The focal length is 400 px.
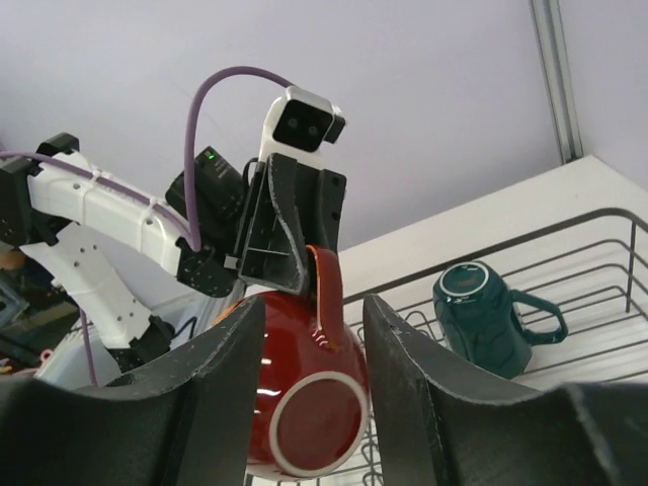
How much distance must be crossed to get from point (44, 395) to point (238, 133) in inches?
30.16

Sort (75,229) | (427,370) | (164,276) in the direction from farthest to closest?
1. (164,276)
2. (75,229)
3. (427,370)

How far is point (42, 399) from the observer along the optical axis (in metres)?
0.033

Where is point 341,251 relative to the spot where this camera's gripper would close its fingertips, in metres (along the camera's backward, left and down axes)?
(-0.654, -0.039, -0.009)

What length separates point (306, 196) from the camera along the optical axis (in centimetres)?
32.0

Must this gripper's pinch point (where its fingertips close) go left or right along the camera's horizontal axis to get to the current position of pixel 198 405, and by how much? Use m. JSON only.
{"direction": "left", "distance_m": 0.017}

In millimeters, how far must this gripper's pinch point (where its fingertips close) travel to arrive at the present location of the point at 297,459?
100

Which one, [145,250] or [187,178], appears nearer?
[187,178]

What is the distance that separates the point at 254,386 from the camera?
0.117 m

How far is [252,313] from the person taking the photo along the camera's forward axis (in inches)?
4.70

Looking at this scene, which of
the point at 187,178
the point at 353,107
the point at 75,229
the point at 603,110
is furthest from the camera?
the point at 353,107

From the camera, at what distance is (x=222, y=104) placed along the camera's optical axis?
0.723 metres

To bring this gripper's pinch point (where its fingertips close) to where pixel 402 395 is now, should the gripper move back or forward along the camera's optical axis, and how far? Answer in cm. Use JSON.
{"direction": "back", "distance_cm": 7.1}

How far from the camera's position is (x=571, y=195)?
0.610m

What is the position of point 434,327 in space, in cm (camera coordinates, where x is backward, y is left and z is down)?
(-53.0, -14.8, 10.9)

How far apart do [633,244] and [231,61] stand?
63.9cm

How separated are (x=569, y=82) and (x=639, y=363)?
47.9cm

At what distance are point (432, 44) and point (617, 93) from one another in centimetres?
27.8

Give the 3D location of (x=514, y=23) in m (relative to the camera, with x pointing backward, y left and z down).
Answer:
(-0.626, -0.305, -0.355)

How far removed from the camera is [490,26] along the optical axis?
631 millimetres

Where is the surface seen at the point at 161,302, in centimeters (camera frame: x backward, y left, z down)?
(-99.8, 41.0, 14.1)

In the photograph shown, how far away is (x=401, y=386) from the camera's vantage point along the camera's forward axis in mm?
79

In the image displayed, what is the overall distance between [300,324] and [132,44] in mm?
676

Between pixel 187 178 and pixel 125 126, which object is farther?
pixel 125 126

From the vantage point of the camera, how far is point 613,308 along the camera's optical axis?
1.423 feet

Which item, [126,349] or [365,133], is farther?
[365,133]
